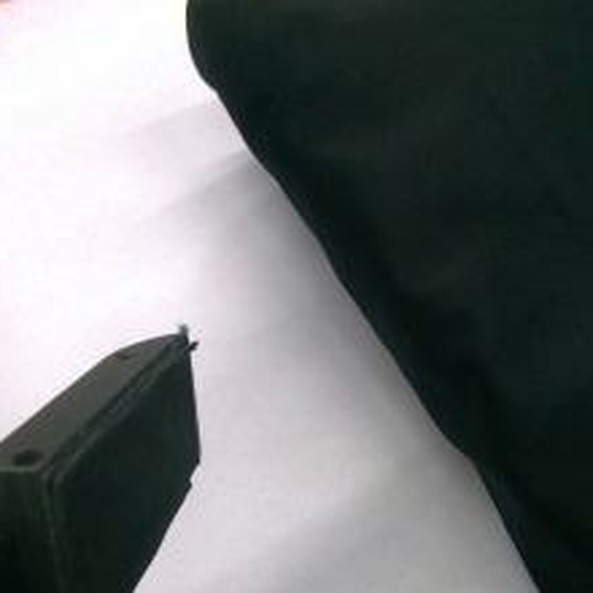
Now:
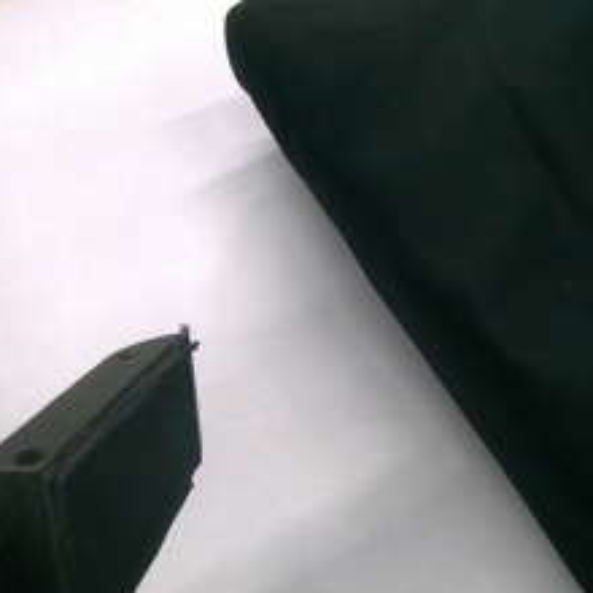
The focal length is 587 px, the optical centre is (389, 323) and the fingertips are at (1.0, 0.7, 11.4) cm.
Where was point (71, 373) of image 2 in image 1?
[35, 391]
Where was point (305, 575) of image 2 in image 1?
[290, 588]
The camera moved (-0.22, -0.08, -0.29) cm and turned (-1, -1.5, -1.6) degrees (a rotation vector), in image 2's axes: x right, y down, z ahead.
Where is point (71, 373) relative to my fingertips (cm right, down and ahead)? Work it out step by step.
Match in image 1: (35, 391)
Lens distortion: small, but the parallax is too slight for a reliable depth
Depth by eye ≈ 16.0 cm
Right of the camera = (x - centre x) * depth / focal length = (71 - 389) * 16.0 / 587 = -8.7 cm
Down from the camera = (y - centre y) * depth / focal length = (373 - 323) * 16.0 / 587 = 1.4 cm
From the fingertips = (right, down, depth) - fingertips = (-8.7, 1.4, 16.0) - (1.0, 0.7, 11.4) = (-9.7, 0.7, 4.6) cm
If I closed now, would that point be between the fingertips? no
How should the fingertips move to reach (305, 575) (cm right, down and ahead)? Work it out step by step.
Match in image 1: (290, 588)
Lens distortion: small
With the camera's turn undone = (290, 588) rotated by (1, 1.5, 1.6) degrees = (299, 572)
Disparity in x = 299 - 305 = -6 px, too small to triangulate
Depth by eye ≈ 12.6 cm
Right of the camera = (x - centre x) * depth / focal length = (305 - 389) * 12.6 / 587 = -1.8 cm
Down from the camera = (y - centre y) * depth / focal length = (575 - 323) * 12.6 / 587 = 5.4 cm
From the fingertips = (right, down, depth) - fingertips = (-1.8, 5.4, 12.6) - (1.0, 0.7, 11.4) = (-2.8, 4.7, 1.2) cm
If I closed now, would that point be between the fingertips? no
